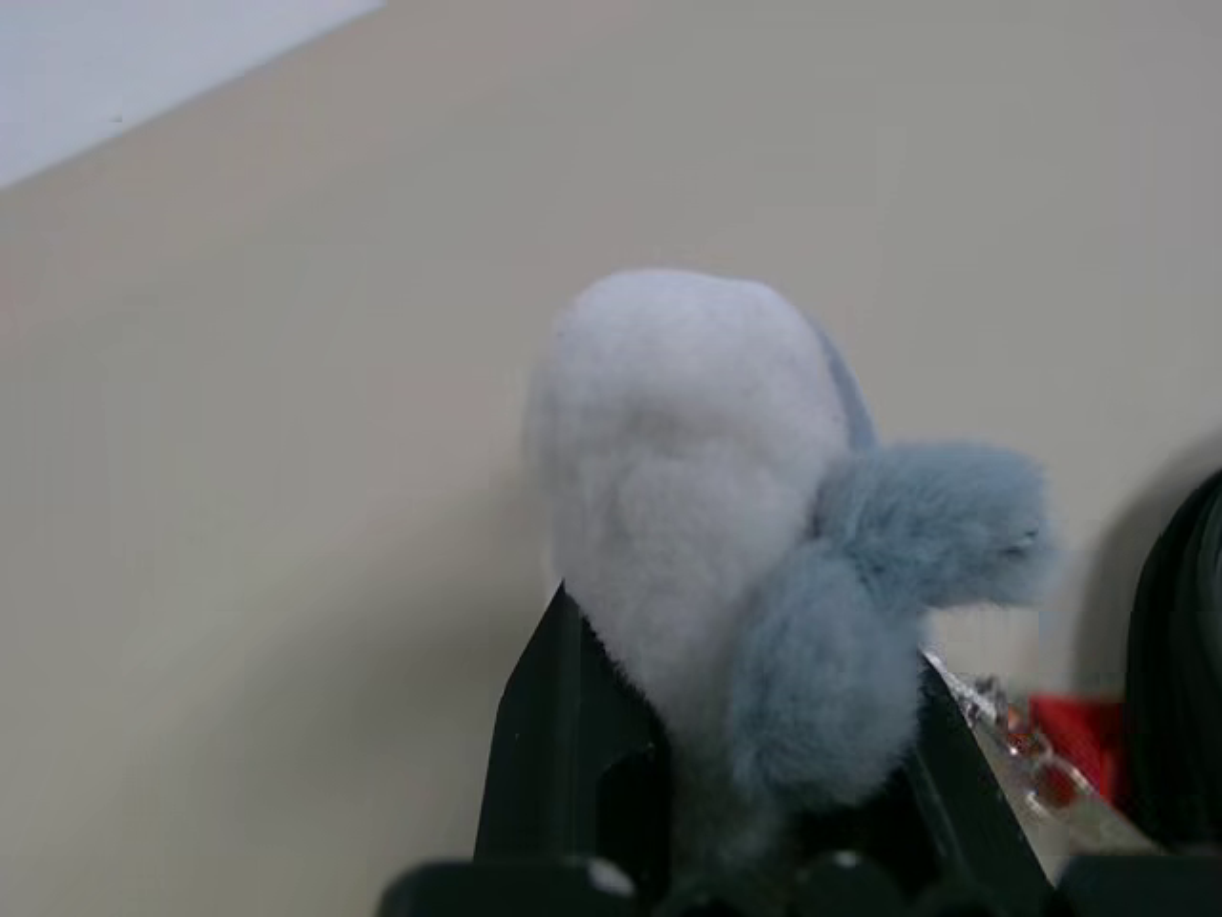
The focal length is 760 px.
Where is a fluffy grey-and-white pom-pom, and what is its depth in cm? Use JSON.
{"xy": [736, 518], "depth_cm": 6.7}
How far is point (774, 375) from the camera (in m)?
0.075
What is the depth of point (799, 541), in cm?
6.7
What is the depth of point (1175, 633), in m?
0.139
